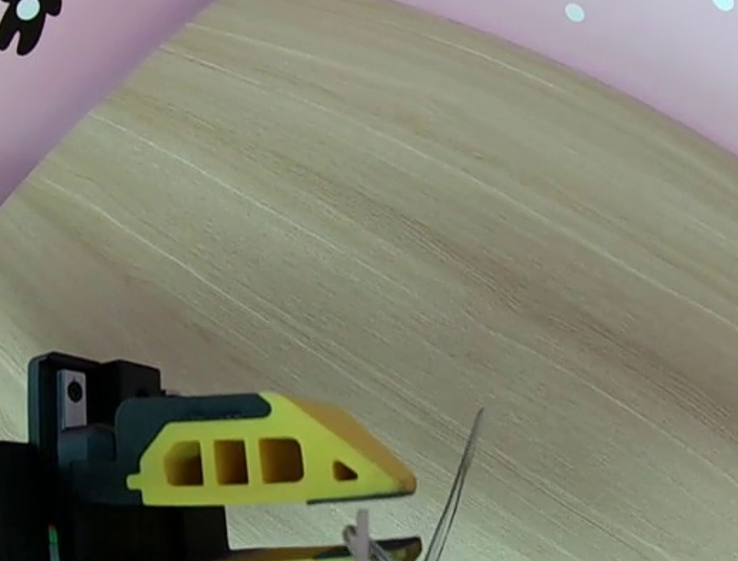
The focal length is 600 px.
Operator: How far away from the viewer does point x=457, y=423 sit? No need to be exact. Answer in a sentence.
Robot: From the look of it, point x=457, y=423 is 0.44 metres from the camera.
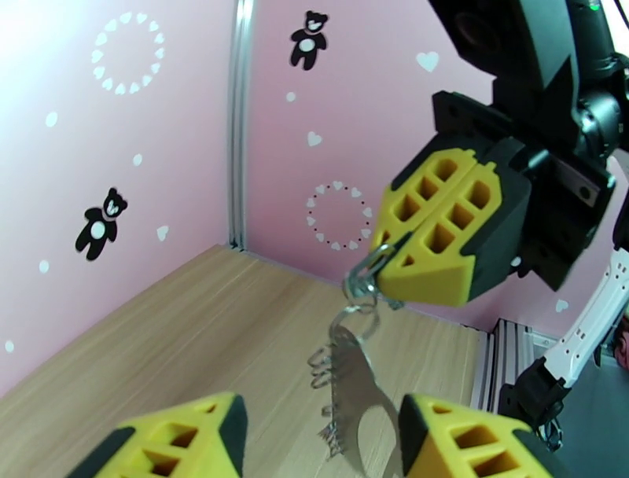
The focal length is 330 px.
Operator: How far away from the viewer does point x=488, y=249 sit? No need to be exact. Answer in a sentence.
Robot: From the look of it, point x=488, y=249 is 0.11 metres from the camera.
